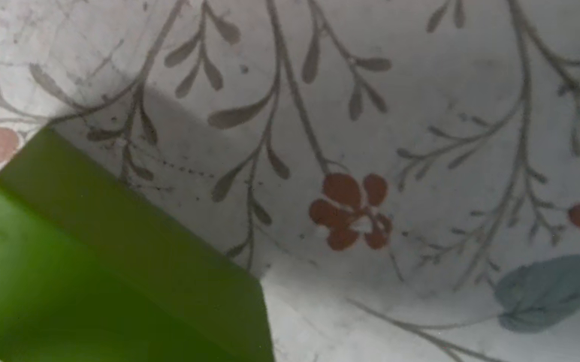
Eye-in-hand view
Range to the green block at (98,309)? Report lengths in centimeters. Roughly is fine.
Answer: 8 cm
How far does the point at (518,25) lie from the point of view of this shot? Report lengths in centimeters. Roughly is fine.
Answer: 11 cm
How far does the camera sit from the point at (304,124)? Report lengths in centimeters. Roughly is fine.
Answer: 11 cm
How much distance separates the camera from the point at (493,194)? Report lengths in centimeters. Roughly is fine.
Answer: 12 cm
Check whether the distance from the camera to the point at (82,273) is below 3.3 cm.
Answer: No
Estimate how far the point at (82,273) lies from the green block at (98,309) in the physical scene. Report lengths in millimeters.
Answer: 7 mm
